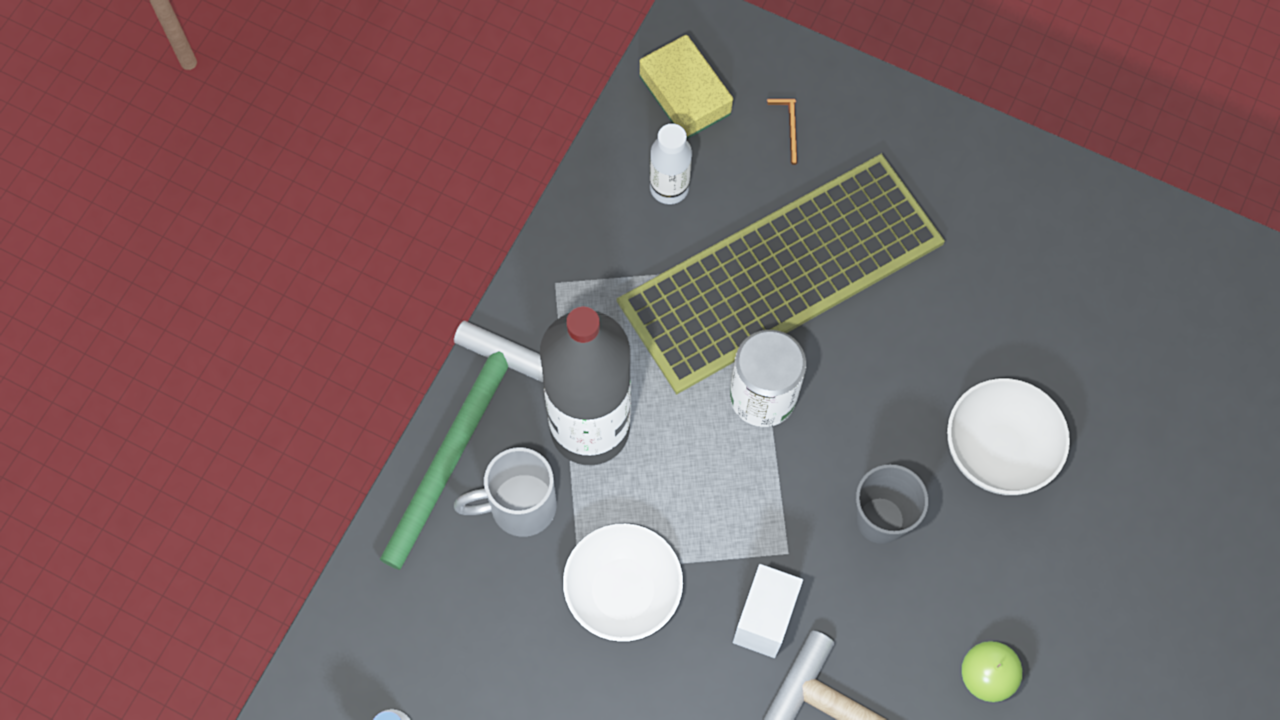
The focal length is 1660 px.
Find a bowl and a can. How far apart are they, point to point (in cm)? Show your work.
Bowl: at (622, 582), depth ~ 175.4 cm
Can: at (767, 377), depth ~ 172.4 cm
Difference across the image ~ 26.5 cm
Depth difference = 175.4 - 172.4 = 3.0 cm
Distance = sqrt(difference across the image**2 + depth difference**2) = sqrt(26.5**2 + 3.0**2) = 26.7 cm
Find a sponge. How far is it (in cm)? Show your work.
Position in the image: (685, 86)
Edges: (659, 49), (712, 124)
Span in the image = sqrt((712 - 659)**2 + (124 - 49)**2) = 92 px
True span ~ 11.1 cm
Depth = focal length * true span / span in the image = 1660 * 11.1 / 92 = 200.3 cm
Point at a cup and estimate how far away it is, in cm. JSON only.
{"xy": [889, 503], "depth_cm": 178.8}
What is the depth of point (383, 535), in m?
1.775
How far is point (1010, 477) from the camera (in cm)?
179.8
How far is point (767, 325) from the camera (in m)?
1.845
